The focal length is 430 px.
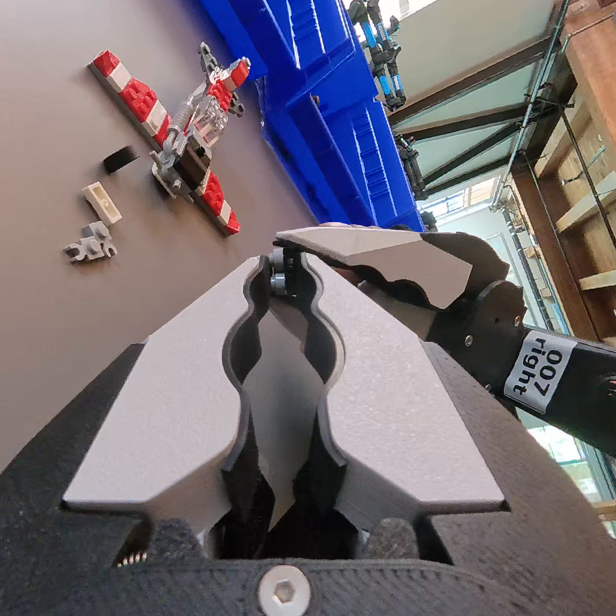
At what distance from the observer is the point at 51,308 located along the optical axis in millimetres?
131

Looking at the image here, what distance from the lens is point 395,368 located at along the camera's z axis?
0.295 feet

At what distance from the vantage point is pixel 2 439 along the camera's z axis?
0.348 feet

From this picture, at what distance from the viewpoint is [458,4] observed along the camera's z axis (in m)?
4.13

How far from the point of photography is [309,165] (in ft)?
1.55

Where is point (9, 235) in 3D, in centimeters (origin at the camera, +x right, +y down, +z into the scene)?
(-9.2, -2.2, 12.6)

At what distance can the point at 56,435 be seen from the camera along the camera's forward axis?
72mm

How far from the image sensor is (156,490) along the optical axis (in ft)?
0.21

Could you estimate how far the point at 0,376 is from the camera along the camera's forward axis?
110 millimetres

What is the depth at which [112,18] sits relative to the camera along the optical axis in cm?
22.2

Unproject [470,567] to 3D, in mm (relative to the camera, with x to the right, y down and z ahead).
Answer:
(21, 34, 58)
